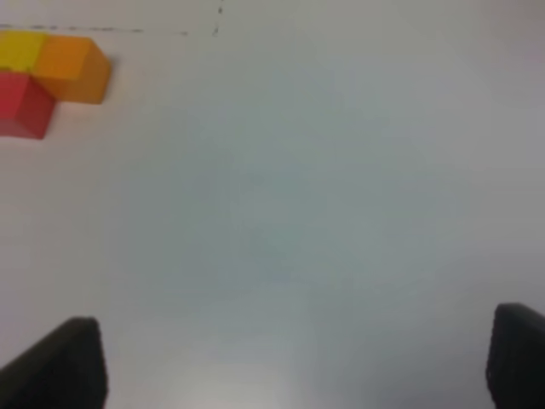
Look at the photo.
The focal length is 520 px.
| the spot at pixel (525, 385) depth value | 101 mm. |
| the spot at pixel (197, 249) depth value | 380 mm. |
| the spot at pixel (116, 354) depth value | 358 mm. |
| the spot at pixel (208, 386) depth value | 345 mm. |
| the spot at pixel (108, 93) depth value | 436 mm. |
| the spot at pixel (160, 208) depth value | 394 mm. |
